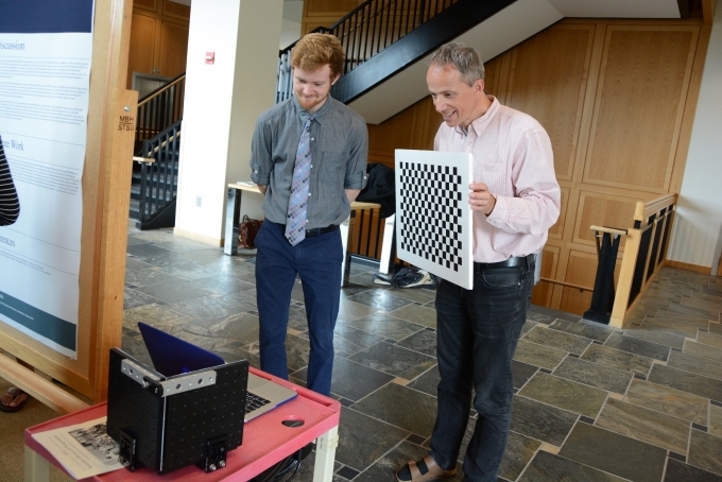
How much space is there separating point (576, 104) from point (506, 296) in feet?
24.0

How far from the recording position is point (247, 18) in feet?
19.7

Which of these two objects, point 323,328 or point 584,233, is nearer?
point 323,328

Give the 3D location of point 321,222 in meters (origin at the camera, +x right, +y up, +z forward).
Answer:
(-0.15, 0.07, 2.31)

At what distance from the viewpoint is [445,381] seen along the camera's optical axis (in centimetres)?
210

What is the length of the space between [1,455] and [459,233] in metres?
1.83

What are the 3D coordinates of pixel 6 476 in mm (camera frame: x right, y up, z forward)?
(-1213, -806, 2057)

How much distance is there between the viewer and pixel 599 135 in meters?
8.30

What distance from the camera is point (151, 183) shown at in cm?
683

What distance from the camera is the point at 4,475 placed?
206 cm

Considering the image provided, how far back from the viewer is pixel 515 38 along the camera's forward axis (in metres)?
8.27

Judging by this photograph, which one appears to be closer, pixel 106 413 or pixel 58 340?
pixel 106 413

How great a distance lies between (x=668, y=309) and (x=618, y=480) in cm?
363

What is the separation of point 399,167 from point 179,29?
10.3 metres

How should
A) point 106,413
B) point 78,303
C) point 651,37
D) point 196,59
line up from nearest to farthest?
1. point 106,413
2. point 78,303
3. point 196,59
4. point 651,37

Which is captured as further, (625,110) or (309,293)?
(625,110)

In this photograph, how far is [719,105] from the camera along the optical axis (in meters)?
7.62

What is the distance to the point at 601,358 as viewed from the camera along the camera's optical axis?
155 inches

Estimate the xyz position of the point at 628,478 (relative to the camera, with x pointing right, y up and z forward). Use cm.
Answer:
(110, -97, 247)

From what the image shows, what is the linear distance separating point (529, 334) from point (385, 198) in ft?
6.27

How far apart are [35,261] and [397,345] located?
95.1 inches

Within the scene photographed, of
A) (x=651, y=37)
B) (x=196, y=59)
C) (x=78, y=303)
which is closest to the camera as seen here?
(x=78, y=303)

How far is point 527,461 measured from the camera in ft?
8.28
